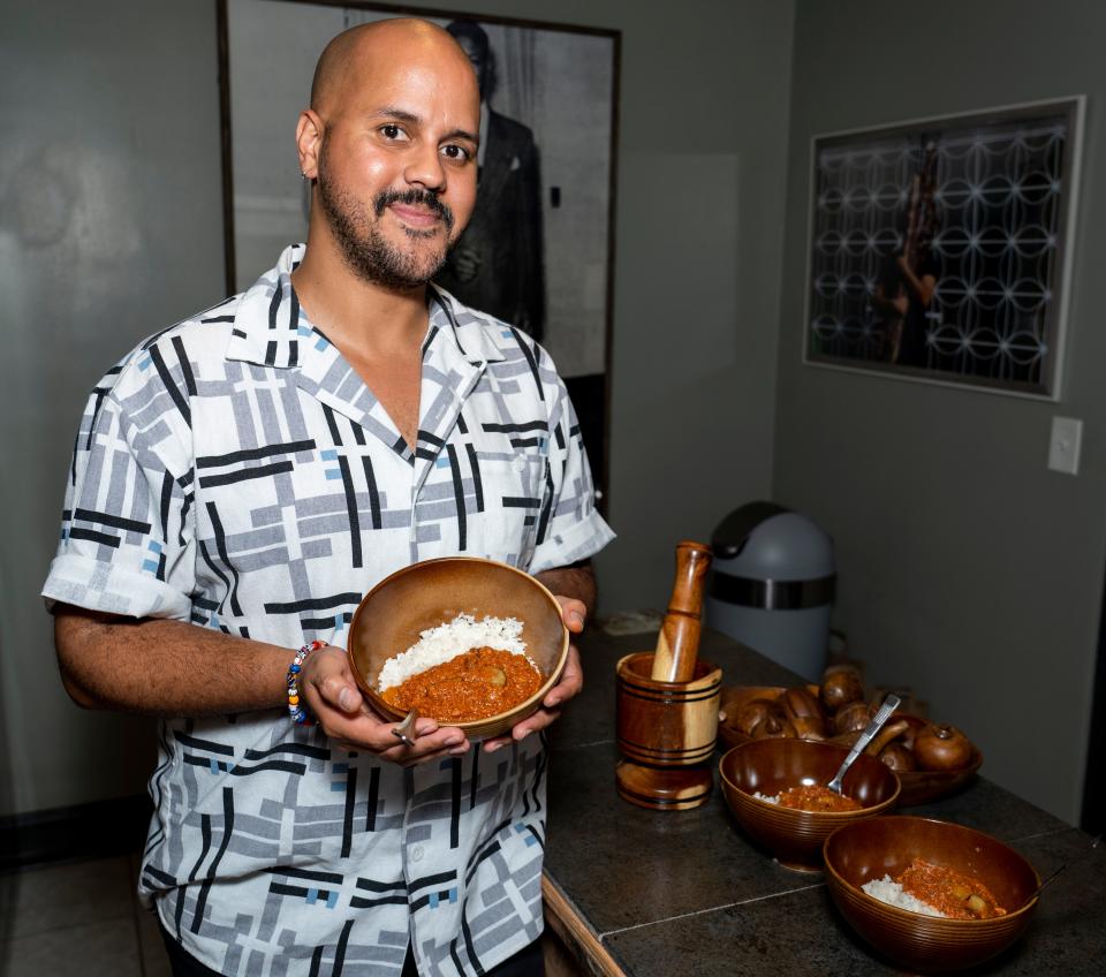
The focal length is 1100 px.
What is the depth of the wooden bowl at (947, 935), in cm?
119.7
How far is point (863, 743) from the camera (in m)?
1.413
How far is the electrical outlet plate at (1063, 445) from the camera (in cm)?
274.6
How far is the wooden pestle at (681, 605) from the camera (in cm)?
146.4
